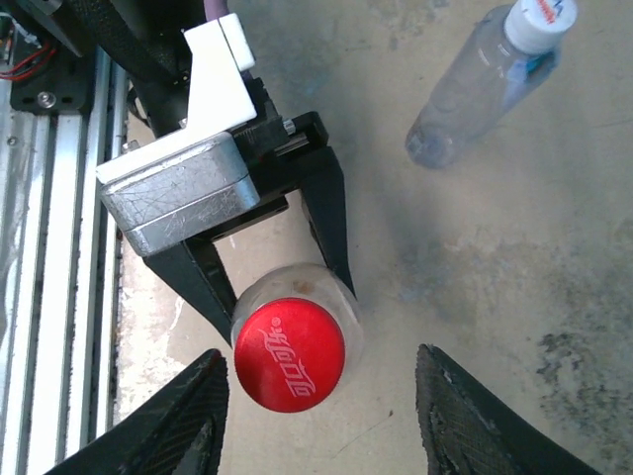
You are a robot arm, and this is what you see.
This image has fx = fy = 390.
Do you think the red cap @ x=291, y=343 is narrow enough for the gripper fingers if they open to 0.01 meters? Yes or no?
no
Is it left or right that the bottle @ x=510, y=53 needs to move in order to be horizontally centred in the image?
left
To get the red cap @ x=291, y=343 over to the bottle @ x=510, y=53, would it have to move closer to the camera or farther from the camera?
farther
